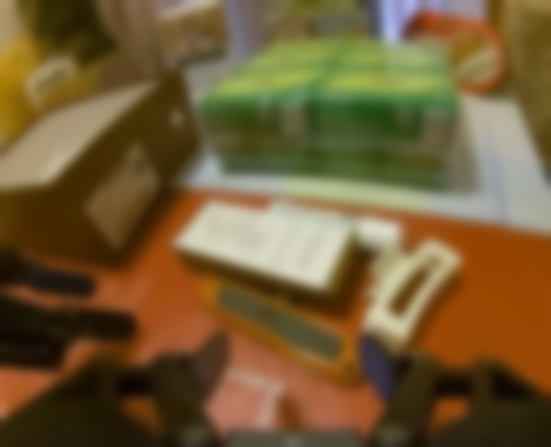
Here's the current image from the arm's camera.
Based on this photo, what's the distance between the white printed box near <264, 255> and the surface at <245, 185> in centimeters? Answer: My estimate is 14 centimeters.
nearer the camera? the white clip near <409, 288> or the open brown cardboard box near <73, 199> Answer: Should be the white clip.
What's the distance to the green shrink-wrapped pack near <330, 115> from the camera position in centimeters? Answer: The depth is 29 centimeters.
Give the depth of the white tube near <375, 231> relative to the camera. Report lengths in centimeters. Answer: Looks like 25 centimeters.
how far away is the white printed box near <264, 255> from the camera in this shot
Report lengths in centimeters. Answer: Somewhere near 24 centimeters.
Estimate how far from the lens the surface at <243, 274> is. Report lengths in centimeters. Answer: Close to 25 centimeters.
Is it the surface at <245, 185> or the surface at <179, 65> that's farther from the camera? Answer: The more distant is the surface at <179, 65>.
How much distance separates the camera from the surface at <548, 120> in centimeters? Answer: The depth is 45 centimeters.
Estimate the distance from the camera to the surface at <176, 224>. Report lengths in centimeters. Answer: Its depth is about 35 centimeters.
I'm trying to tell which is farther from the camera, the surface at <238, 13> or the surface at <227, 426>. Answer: The surface at <238, 13>, by depth.
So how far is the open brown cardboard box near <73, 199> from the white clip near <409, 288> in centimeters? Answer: It's about 29 centimeters.
